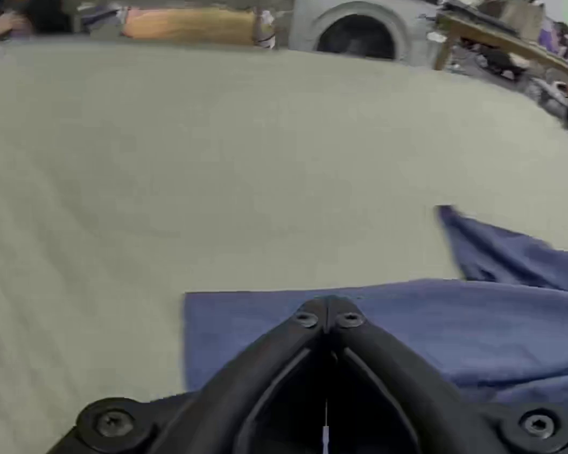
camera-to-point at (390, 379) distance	0.070 metres
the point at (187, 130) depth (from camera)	0.401 metres
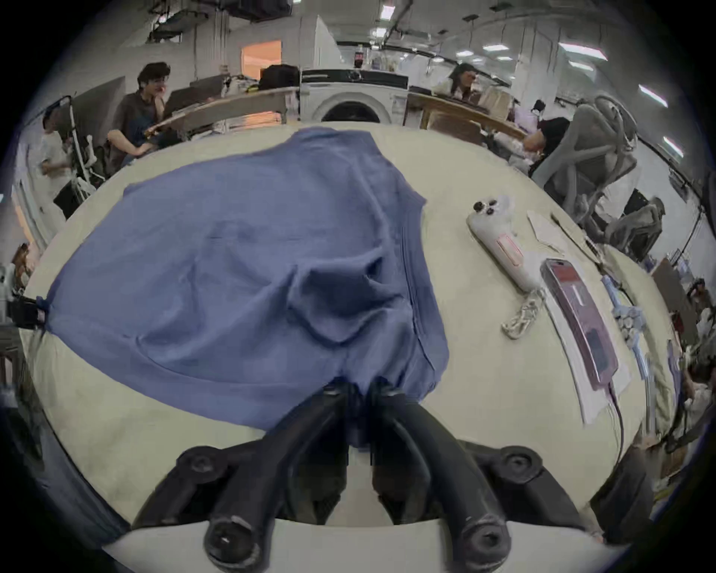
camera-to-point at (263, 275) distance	0.148 metres
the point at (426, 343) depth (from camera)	0.134 metres
